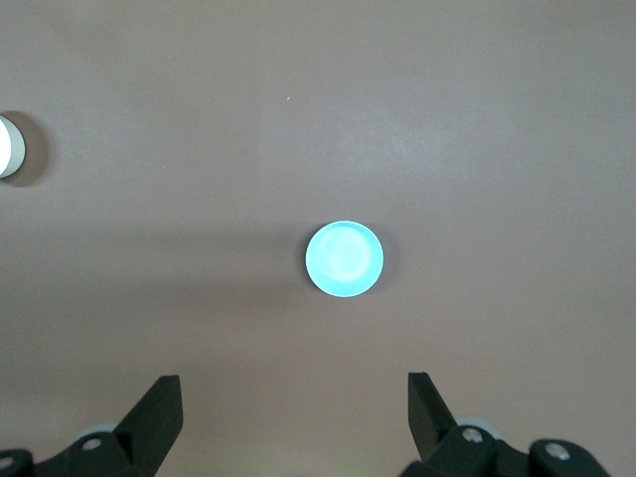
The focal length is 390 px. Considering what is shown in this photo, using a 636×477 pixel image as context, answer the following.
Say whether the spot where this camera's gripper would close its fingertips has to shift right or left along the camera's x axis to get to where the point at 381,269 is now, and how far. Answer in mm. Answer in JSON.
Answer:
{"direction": "right", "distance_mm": 111}

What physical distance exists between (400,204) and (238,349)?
372 millimetres

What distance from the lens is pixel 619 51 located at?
1.894 feet

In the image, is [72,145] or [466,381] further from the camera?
[466,381]

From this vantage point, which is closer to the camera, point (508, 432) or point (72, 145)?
point (72, 145)

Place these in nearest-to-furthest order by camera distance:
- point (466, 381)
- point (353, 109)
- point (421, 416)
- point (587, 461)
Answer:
point (587, 461), point (421, 416), point (353, 109), point (466, 381)

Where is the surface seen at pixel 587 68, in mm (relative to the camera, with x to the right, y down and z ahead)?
(408, -263, 582)

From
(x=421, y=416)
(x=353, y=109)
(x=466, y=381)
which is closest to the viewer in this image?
(x=421, y=416)

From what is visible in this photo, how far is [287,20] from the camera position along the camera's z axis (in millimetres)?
579

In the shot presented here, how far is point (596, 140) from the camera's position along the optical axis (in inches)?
23.57

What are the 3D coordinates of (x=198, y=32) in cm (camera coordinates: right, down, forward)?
(-18.7, -31.8, 58.4)

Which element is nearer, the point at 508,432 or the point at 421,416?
the point at 421,416

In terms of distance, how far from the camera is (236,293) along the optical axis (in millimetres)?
653

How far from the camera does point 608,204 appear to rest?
2.016ft

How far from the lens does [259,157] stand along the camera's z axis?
2.015 feet

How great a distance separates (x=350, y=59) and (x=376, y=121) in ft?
0.33

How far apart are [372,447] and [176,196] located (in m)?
0.56

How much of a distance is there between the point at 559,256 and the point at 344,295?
36.3cm

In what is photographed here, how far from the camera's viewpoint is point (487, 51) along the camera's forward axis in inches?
22.85

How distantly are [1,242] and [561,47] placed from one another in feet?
3.15

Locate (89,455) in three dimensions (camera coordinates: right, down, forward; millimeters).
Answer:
(-60, 56, 99)

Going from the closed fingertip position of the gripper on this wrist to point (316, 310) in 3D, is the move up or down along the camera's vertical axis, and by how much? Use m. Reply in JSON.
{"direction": "down", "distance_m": 0.060}

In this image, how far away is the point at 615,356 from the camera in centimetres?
65.8

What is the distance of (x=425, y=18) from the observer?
1.887 ft

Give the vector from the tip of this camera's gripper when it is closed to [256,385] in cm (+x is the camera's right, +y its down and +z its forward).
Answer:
(-10.2, 19.8, 51.6)

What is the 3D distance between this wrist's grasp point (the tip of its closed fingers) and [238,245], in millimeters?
494

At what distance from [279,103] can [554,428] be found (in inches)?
29.06
